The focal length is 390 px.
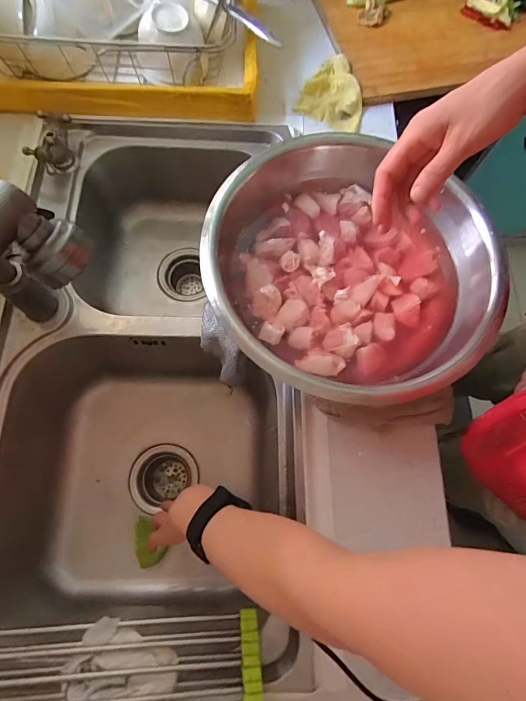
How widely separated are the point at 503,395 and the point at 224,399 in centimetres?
47.9

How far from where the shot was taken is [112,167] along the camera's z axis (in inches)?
24.91

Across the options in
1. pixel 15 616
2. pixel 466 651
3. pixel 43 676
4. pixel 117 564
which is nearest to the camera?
pixel 466 651

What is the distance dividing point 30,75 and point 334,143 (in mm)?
491

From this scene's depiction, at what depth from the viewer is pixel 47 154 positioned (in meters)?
0.537

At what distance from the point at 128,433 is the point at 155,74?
561mm

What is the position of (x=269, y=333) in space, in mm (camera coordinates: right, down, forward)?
(8, -20, 464)

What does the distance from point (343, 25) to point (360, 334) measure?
1.954ft

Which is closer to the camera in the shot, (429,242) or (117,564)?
(429,242)

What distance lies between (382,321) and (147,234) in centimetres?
47.9

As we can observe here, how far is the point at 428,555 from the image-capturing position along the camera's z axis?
0.217 m

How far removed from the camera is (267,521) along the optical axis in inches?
12.70

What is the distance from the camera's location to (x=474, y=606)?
0.181 m

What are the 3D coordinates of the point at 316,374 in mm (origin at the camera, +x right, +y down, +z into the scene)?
(64, 28, 464)

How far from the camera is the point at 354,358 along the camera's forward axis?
0.467 metres

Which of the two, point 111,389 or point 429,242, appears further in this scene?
point 111,389

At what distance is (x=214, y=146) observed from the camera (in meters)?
0.629

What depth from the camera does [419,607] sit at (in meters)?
0.198

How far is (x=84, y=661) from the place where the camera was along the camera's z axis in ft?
1.191

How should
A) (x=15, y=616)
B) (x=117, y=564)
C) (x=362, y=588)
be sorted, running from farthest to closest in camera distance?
(x=117, y=564), (x=15, y=616), (x=362, y=588)

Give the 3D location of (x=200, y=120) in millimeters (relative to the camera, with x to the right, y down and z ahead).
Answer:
(-99, -366, 618)

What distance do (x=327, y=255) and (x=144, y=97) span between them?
0.376 meters

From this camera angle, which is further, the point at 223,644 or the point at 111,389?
the point at 111,389
